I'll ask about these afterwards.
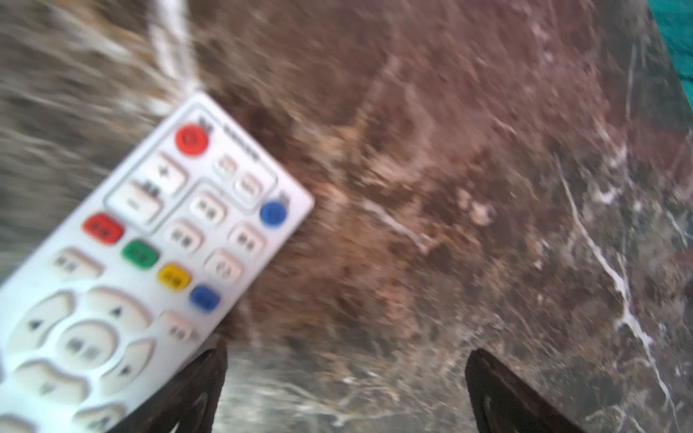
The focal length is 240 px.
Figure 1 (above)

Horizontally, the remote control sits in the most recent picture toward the left.
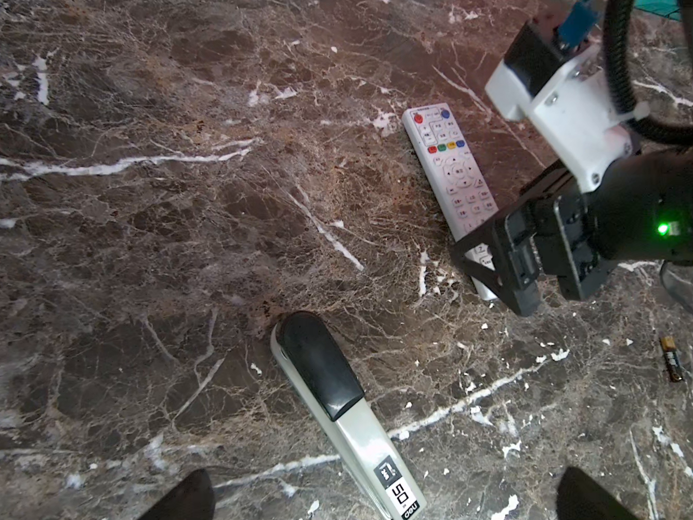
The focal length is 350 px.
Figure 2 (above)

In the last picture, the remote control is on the right.
